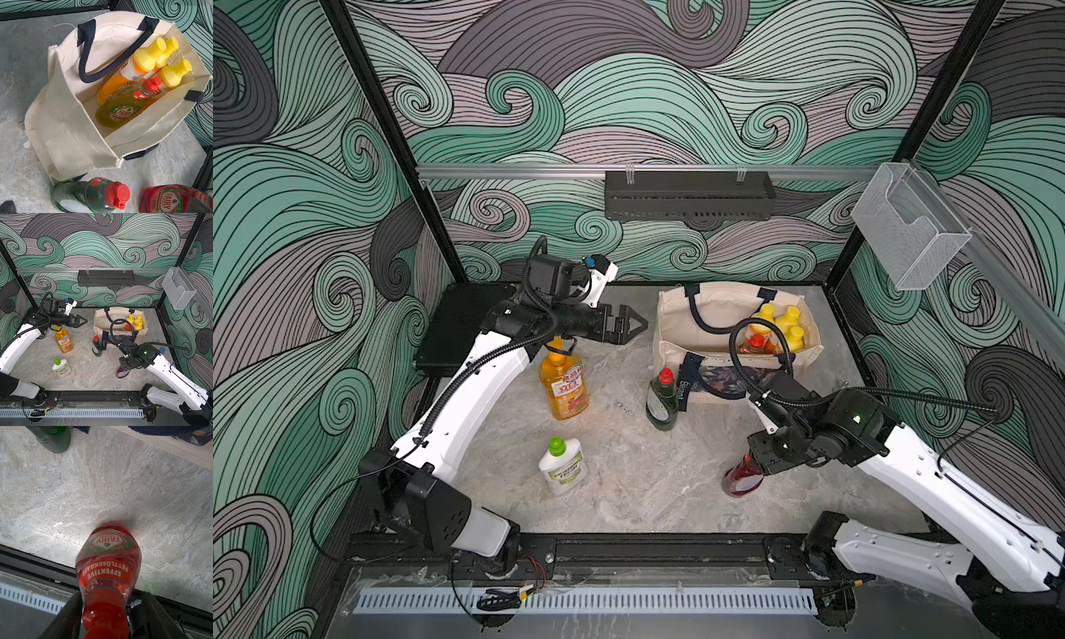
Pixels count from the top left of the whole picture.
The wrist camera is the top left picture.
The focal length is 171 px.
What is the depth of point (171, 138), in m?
0.62
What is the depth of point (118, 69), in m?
0.44
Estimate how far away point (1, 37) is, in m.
0.44
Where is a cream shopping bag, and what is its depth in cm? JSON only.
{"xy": [71, 116], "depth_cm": 20.9}
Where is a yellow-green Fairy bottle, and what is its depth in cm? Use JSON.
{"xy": [120, 110], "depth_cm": 43.5}
